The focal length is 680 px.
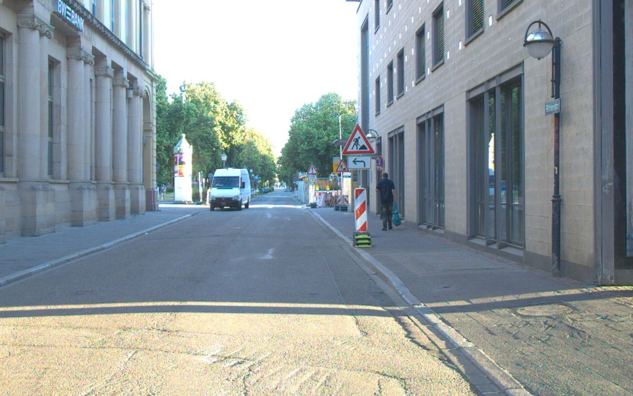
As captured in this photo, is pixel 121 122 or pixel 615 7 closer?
pixel 615 7

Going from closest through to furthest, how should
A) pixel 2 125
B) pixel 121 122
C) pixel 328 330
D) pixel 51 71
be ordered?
pixel 328 330
pixel 2 125
pixel 51 71
pixel 121 122

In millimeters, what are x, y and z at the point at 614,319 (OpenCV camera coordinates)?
(3172, 1226, 7427)

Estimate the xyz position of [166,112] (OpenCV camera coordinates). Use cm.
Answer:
(-1651, -902, 7465)

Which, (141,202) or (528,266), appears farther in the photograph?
(141,202)

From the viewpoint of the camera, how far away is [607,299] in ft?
28.0

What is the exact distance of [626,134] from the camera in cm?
939

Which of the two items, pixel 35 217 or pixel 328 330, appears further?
pixel 35 217

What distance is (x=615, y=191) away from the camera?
942 cm

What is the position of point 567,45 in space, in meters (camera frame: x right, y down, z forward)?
(3.78, -2.18, 10.36)

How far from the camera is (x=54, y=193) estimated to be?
2028cm

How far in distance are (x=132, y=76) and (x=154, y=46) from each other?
22.4ft

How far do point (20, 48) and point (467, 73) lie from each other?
484 inches

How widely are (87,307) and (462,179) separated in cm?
1024

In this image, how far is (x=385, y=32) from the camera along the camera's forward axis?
93.6 ft

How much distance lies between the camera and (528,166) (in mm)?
12111

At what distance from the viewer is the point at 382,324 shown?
7.90m

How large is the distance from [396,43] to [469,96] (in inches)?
408

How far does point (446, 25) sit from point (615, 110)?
924 centimetres

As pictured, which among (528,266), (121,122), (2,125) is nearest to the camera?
(528,266)

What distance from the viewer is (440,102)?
61.6 ft

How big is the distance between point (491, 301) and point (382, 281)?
288cm

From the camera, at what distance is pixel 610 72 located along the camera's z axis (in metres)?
9.39
